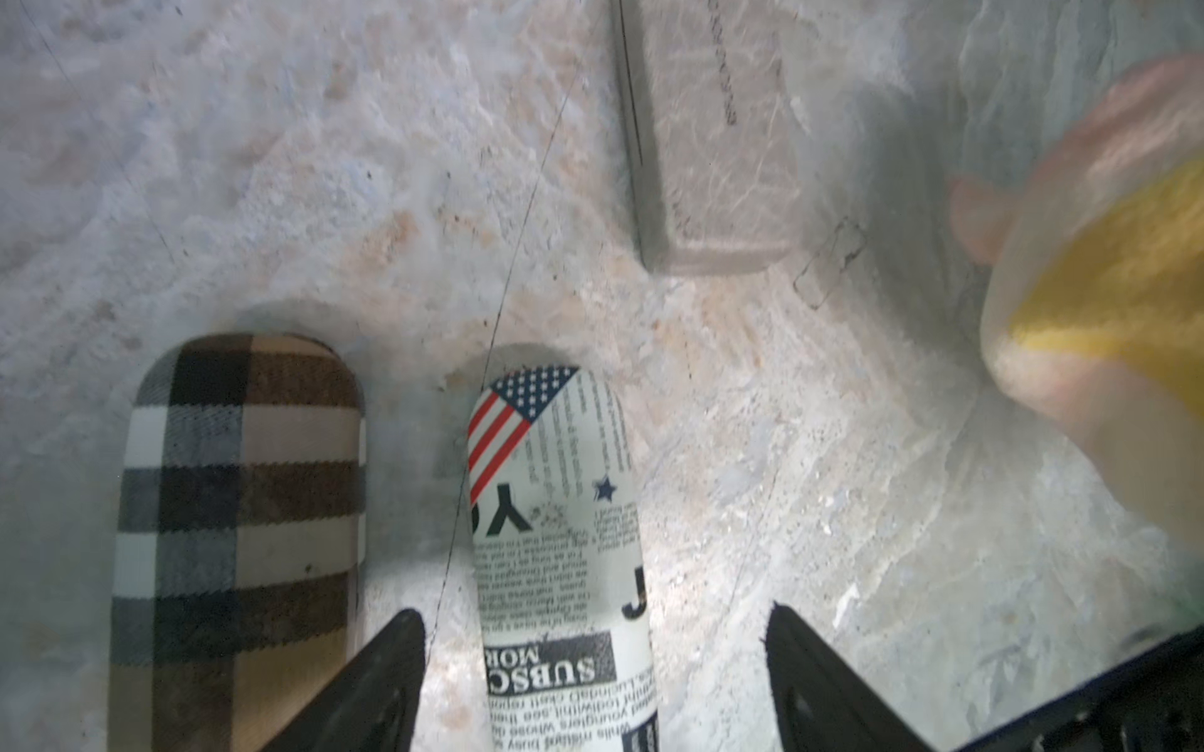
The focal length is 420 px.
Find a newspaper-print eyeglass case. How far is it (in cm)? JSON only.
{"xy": [554, 520], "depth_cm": 14.8}
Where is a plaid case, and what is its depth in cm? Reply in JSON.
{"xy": [241, 520], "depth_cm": 12.3}
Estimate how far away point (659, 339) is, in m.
0.20
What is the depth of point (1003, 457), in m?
0.23
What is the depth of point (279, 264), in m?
0.17
